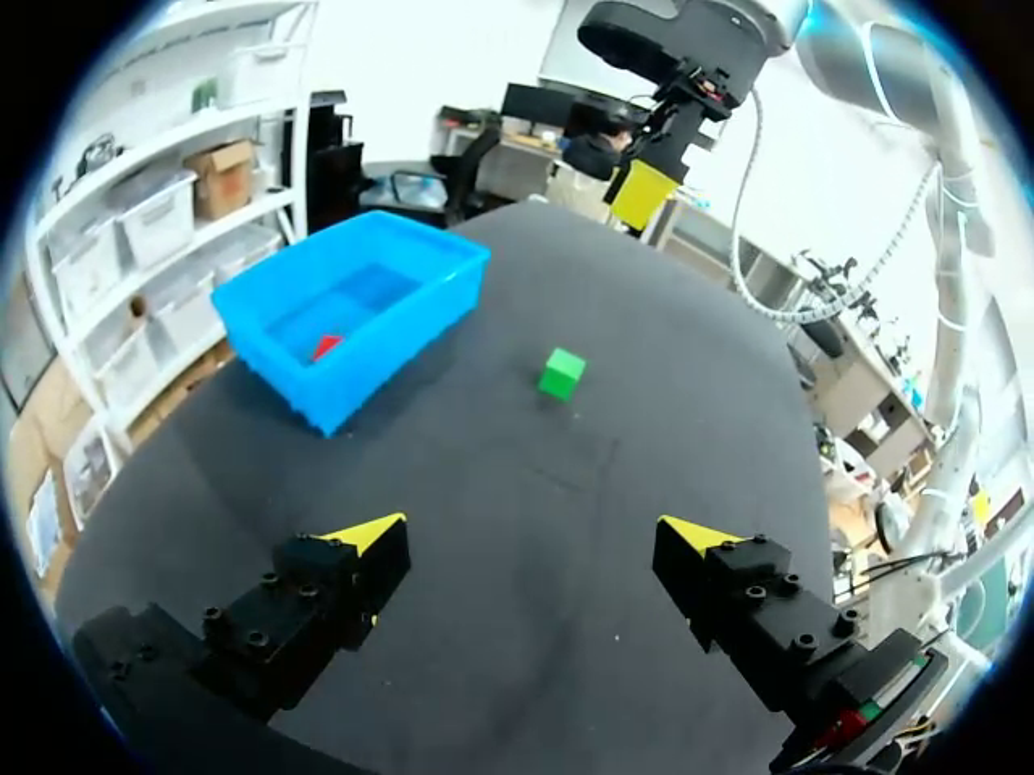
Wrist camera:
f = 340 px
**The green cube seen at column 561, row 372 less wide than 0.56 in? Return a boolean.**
false

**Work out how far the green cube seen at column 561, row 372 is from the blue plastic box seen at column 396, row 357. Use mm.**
139 mm

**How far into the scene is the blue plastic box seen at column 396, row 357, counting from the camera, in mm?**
265 mm

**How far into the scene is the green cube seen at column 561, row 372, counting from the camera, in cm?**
29.0 cm

